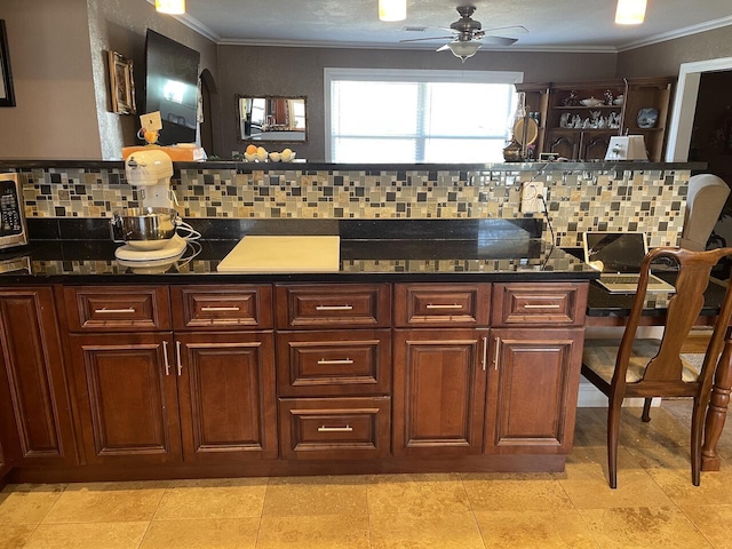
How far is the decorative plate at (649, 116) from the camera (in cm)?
591.4
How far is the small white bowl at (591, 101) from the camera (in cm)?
638.9
